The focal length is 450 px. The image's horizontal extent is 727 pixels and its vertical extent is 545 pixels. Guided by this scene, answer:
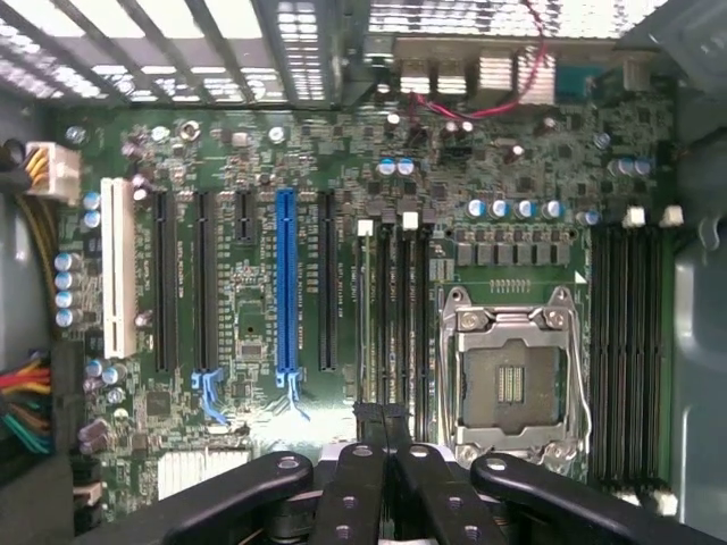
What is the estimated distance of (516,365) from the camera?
235 millimetres

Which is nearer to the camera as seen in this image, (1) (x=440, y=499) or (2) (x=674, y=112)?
(1) (x=440, y=499)

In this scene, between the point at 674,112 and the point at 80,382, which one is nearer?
the point at 80,382

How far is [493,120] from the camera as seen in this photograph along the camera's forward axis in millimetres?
234

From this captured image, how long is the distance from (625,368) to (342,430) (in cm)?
15.5

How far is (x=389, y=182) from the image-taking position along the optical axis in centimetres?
23.2

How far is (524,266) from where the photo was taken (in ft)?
0.776

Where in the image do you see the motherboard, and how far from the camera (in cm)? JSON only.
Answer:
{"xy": [251, 159], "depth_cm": 22.8}

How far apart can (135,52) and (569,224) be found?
0.216 metres

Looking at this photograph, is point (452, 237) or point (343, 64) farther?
point (452, 237)

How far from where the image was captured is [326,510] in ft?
0.263

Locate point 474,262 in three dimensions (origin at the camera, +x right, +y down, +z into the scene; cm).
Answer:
(5.8, -0.8, 23.4)

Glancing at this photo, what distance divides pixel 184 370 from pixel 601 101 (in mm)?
259

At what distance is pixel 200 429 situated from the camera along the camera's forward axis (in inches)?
9.07

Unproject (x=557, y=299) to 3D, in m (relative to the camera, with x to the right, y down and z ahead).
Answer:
(0.103, 0.011, 0.236)

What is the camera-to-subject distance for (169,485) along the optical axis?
0.221 meters

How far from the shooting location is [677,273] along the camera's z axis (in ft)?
0.787

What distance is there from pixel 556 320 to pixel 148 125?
0.762 ft
